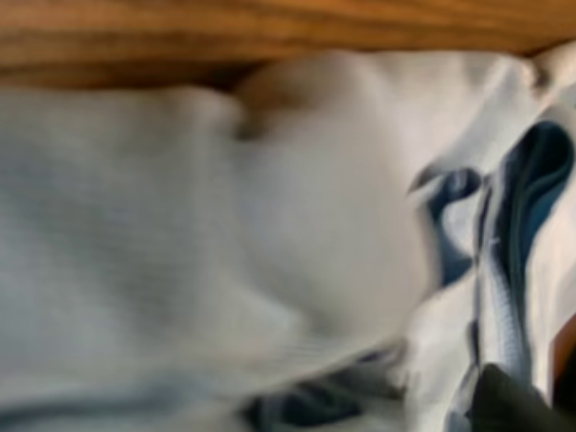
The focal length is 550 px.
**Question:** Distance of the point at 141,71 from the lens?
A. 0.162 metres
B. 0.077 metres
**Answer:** B

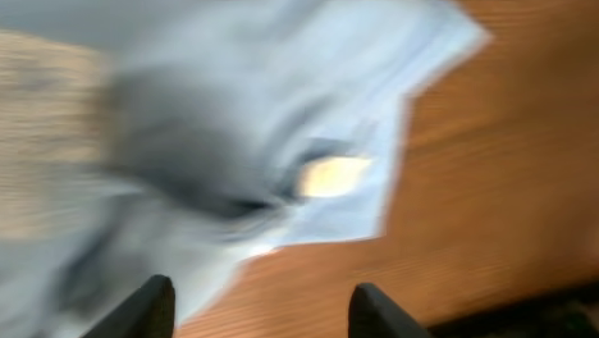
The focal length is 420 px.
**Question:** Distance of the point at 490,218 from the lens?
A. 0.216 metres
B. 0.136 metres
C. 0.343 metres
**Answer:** C

